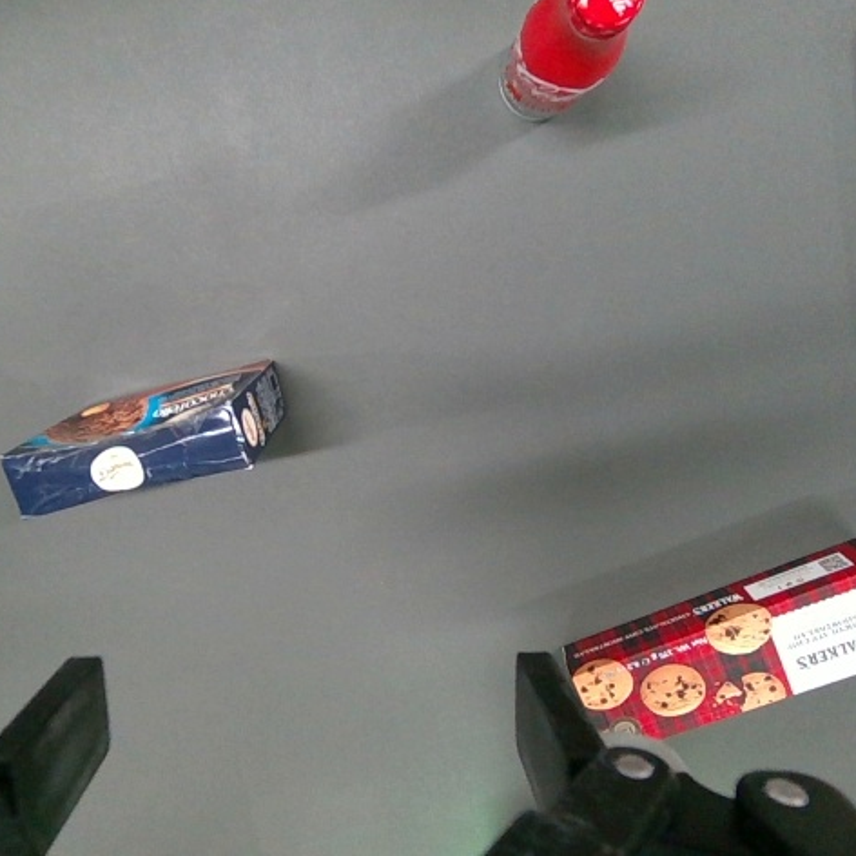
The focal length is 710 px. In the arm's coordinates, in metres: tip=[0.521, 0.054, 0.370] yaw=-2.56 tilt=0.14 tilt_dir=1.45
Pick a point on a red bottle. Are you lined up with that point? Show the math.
Red bottle: pixel (566, 49)
Going straight down, the gripper lands at: (379, 371)
Gap right in the picture ~ 0.092 m
Gap up in the picture ~ 0.175 m
Picture right, in the arm's axes = (cos(yaw), sin(yaw)) = (cos(-2.56), sin(-2.56)) = (-0.836, -0.549)
Picture up, in the arm's axes = (-sin(yaw), cos(yaw)) = (0.549, -0.836)
Move = gap right * picture right + gap up * picture up = 0.092 * (-0.836, -0.549) + 0.175 * (0.549, -0.836) = (0.019, -0.197) m
Target = tip + move = (0.521, 0.054) + (0.019, -0.197) = (0.540, -0.143) m
Length of the move = sqrt(0.019**2 + (-0.197)**2) = 0.198 m
Lined up (within 0.02 m)? 0.198 >= 0.02, so no
